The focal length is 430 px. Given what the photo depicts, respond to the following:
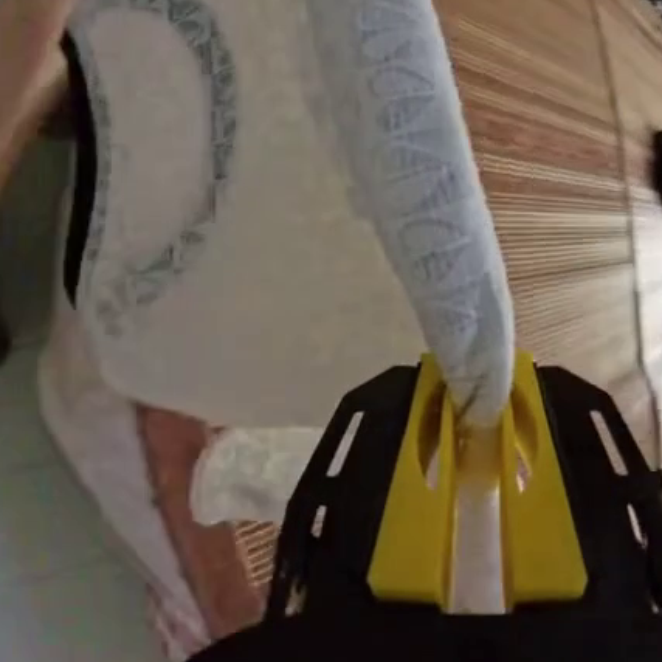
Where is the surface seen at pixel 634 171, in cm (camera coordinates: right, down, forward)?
(109.1, -60.2, 127.0)

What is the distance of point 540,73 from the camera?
96.5cm

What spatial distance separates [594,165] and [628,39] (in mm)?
928

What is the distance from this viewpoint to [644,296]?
128.0 centimetres

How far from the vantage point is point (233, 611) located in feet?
1.925

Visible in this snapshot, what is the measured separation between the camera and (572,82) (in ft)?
3.446

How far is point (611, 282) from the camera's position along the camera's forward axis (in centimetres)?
114.1

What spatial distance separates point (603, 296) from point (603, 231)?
20.7 centimetres

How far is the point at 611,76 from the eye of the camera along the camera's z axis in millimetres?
1203

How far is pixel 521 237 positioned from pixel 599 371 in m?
0.517

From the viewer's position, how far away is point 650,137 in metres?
1.376

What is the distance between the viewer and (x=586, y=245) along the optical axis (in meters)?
1.065

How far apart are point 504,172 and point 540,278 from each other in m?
0.269

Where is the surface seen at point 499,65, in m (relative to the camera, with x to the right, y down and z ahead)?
(0.371, -0.645, 0.880)

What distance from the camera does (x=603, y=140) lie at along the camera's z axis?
1.145 m

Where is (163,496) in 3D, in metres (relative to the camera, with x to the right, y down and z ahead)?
(-0.233, 0.216, 0.562)
